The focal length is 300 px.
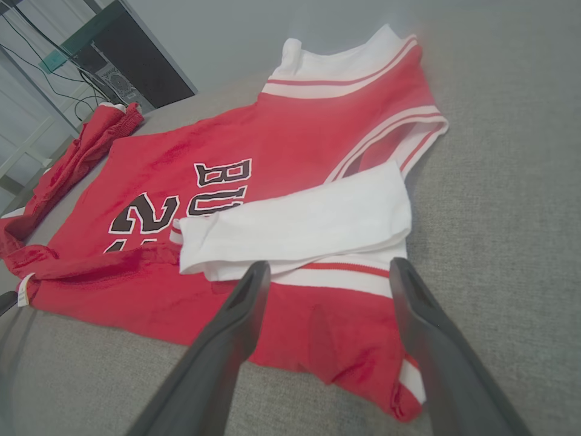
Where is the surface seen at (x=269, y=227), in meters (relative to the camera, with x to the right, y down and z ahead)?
(-0.012, 0.005, 0.171)

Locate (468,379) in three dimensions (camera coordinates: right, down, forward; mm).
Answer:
(37, 33, 57)

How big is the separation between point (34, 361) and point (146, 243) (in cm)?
14.4

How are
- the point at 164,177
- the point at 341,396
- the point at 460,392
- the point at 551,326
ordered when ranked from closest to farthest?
the point at 460,392 < the point at 551,326 < the point at 341,396 < the point at 164,177

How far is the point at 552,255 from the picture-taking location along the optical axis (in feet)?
0.368

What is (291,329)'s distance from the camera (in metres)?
0.148

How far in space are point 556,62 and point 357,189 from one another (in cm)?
16.3

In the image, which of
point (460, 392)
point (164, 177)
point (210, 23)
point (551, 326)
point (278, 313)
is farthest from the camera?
point (210, 23)

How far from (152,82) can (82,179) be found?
82.1 cm

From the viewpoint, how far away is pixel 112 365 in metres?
0.206

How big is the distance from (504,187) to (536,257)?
4.0 centimetres

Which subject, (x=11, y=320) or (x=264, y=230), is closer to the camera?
(x=264, y=230)

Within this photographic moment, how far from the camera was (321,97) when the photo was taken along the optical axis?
248mm

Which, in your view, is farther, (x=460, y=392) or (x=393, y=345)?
(x=393, y=345)

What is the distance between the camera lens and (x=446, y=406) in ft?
0.191

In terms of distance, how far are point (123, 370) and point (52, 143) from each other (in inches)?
66.78

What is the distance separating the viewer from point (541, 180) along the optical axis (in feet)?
0.431

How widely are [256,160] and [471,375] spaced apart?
21.5 centimetres

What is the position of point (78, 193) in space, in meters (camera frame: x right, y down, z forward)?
(-0.286, -0.034, 0.433)

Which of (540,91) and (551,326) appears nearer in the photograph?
(551,326)

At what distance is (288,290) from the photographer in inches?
6.16

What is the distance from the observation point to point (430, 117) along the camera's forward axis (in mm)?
171

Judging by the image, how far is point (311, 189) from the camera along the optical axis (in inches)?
6.95
